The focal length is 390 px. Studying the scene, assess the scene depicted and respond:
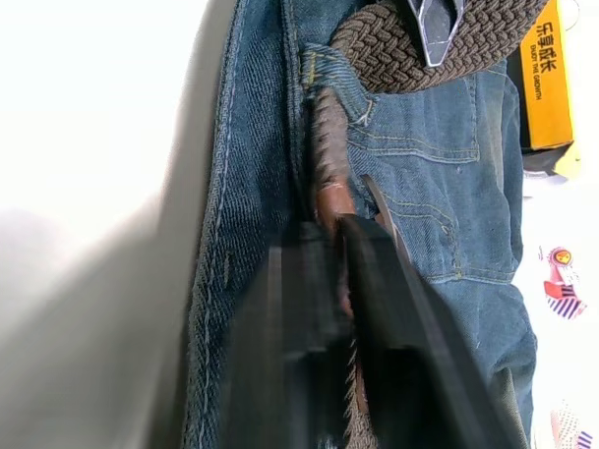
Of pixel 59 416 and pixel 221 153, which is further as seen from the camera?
pixel 221 153

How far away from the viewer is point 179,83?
10.1 cm

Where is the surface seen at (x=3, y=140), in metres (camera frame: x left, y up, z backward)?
(0.055, 0.016, -0.071)

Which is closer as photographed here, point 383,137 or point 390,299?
point 390,299

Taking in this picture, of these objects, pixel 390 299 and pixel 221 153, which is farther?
pixel 221 153

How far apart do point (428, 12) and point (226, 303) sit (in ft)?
0.38

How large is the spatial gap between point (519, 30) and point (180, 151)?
0.445ft

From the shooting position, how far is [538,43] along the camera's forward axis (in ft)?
1.45

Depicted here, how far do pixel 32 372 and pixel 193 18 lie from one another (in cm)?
9.5

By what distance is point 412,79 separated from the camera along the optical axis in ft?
0.48

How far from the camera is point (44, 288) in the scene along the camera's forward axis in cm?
7.4

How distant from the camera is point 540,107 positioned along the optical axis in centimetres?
43.6

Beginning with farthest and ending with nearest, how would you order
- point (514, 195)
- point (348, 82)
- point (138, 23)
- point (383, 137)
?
point (514, 195), point (383, 137), point (348, 82), point (138, 23)

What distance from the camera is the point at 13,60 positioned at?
0.239 feet

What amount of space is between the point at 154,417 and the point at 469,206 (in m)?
0.28

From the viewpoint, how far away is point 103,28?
0.287ft

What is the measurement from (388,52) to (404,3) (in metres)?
0.02

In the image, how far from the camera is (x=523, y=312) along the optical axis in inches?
13.44

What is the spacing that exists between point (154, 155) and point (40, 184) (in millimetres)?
26

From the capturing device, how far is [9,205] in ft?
0.23

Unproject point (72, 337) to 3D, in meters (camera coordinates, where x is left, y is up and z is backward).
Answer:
(0.046, -0.023, -0.078)

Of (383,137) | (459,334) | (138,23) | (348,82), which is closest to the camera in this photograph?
(459,334)

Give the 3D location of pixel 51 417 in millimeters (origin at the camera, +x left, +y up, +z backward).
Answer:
(48, -37, -75)
